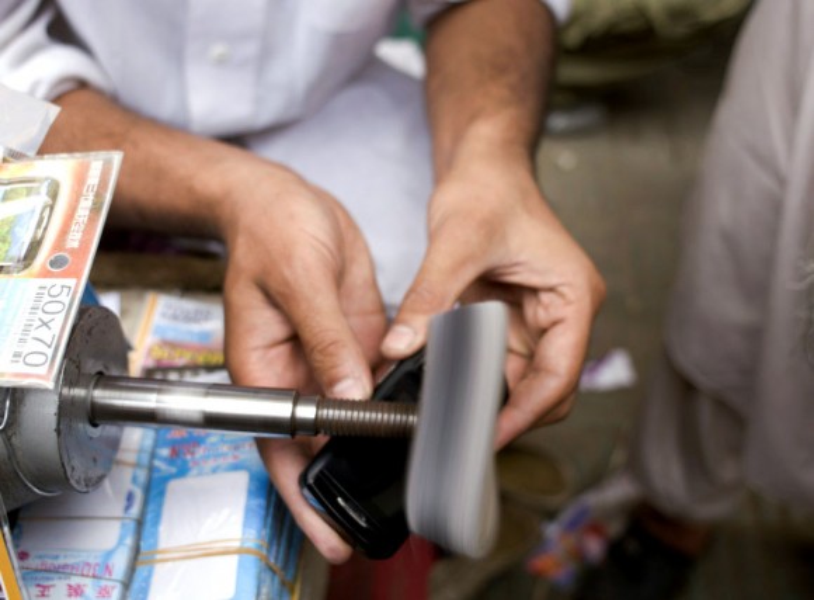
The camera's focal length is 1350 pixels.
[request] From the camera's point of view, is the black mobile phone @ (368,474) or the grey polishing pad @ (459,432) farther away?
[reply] the black mobile phone
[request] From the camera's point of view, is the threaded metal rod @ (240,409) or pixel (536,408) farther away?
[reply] pixel (536,408)
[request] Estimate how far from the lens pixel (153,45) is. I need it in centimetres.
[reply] 83.7 centimetres
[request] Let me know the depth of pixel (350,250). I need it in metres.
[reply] 0.767 metres
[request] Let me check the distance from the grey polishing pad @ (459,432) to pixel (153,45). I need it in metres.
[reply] 0.405 metres
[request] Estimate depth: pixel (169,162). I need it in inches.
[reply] 31.2 inches
